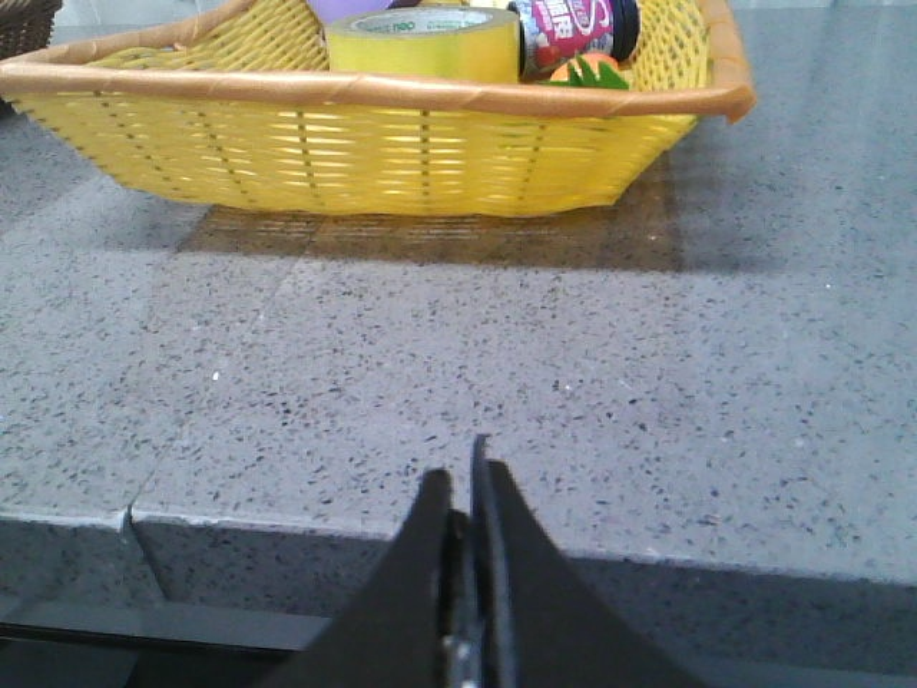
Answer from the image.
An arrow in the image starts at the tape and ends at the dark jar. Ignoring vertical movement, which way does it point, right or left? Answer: right
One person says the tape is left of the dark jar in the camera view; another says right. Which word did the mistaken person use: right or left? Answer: right
